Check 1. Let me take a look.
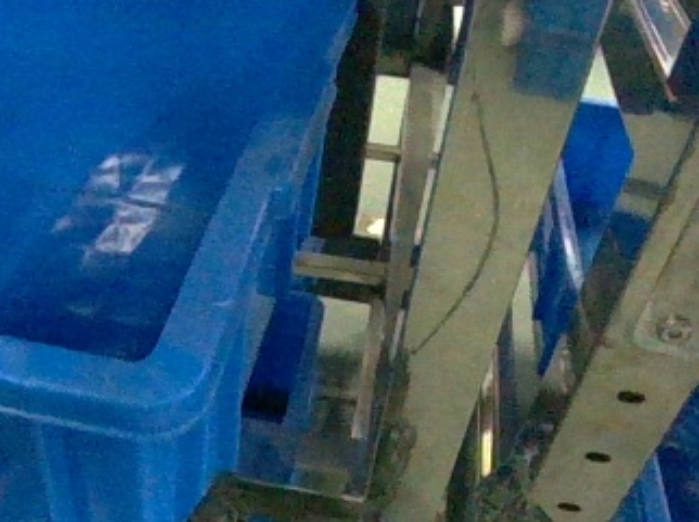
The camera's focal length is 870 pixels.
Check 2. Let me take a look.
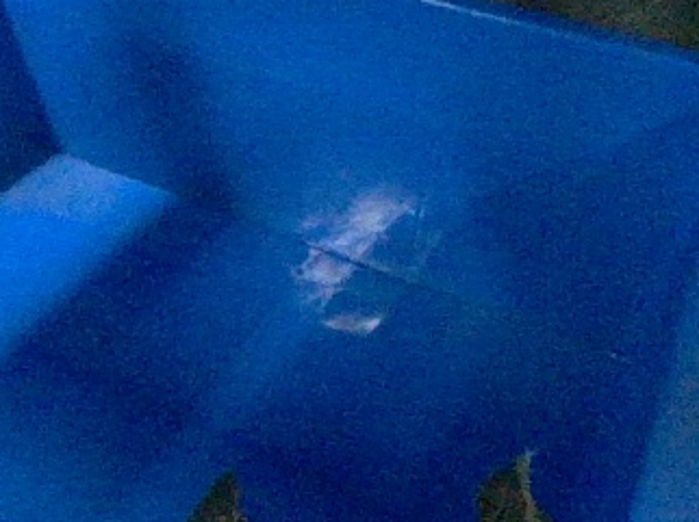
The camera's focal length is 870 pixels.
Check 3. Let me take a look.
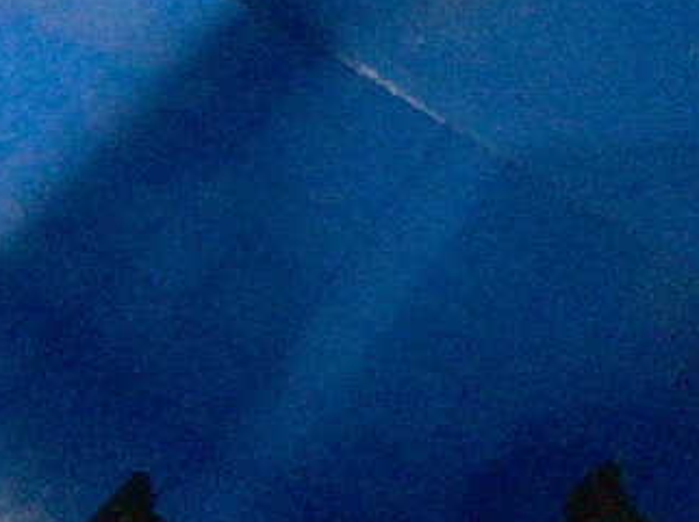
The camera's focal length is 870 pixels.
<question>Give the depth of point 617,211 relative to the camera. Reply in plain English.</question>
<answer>Maybe 31.1 centimetres.</answer>
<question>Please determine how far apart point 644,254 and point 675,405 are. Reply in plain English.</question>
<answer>It comes to 5.5 centimetres.</answer>
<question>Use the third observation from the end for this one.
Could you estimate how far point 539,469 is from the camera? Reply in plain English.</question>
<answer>About 44.1 centimetres.</answer>
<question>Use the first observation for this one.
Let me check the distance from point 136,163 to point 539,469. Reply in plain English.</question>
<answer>About 31.7 centimetres.</answer>
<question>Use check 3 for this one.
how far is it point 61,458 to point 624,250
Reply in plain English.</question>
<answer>20.1 centimetres or so.</answer>
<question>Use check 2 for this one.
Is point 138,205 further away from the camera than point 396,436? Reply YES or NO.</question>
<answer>YES</answer>
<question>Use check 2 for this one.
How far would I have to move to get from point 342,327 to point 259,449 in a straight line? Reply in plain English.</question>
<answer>About 9.1 centimetres.</answer>
